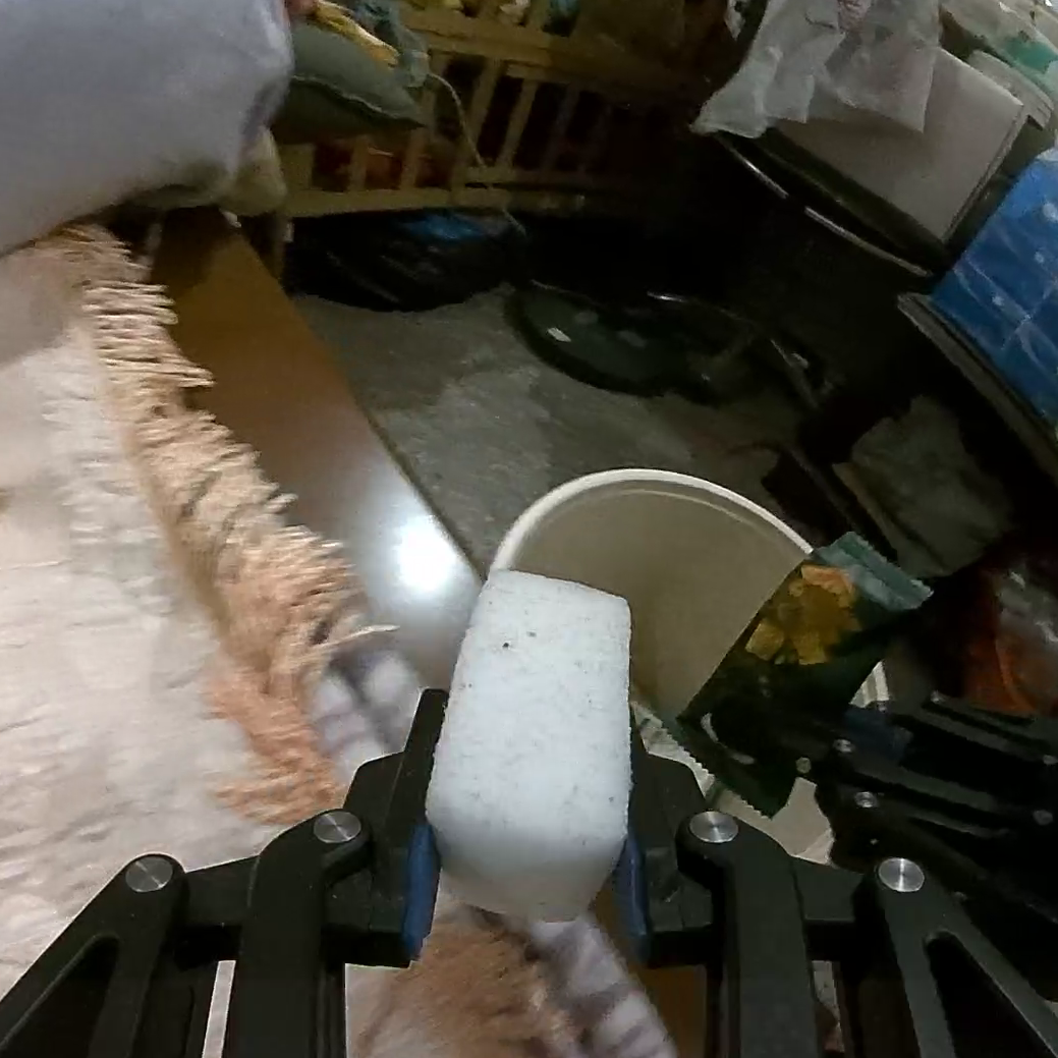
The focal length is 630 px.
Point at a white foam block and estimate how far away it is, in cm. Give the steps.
Pixel: (533, 758)
Opposite edges: (441, 731), (629, 763)
Apparent size = sqrt((629 - 441)^2 + (763 - 731)^2) = 191 px
Actual size ≈ 2.8 cm
Distance = focal length * actual size / apparent size = 630 * 2.8 / 191 = 9.2 cm
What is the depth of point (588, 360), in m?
1.045
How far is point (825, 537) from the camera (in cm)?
98.4
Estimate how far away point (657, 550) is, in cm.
44.7
